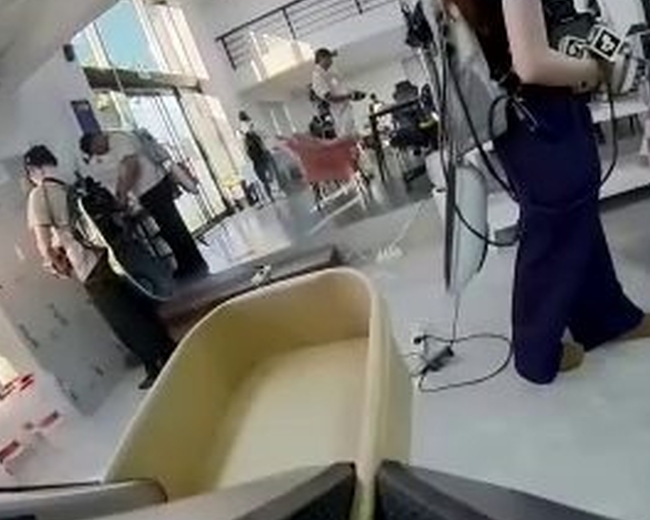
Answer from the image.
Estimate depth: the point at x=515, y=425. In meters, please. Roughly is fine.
Roughly 0.97 m
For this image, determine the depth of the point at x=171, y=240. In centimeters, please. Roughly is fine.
Roughly 336 cm
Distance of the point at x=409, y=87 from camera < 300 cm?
No
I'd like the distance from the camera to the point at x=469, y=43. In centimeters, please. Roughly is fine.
Roughly 74 cm
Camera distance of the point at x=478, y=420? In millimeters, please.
Roughly 1054 mm
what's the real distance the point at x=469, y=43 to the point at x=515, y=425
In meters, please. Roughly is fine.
Roughly 1.05 m
